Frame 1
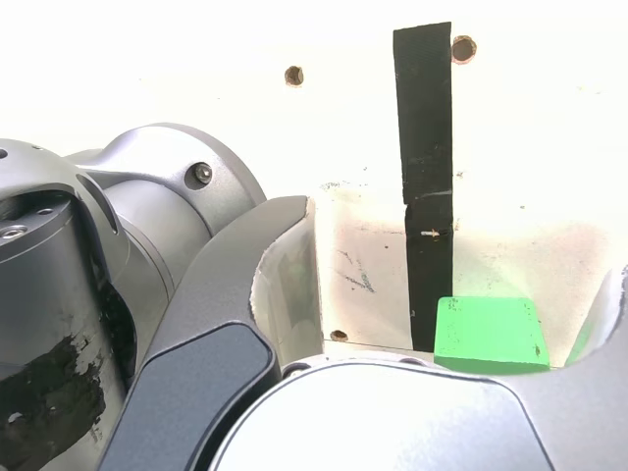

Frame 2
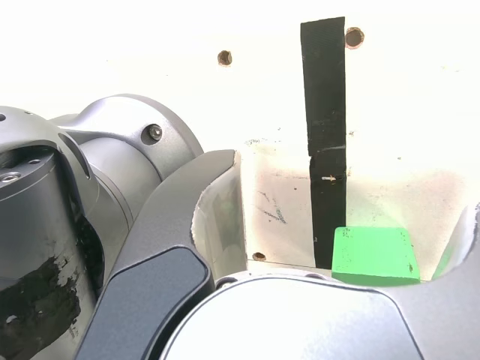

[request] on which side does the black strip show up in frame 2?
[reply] Right
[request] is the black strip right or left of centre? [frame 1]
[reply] Right
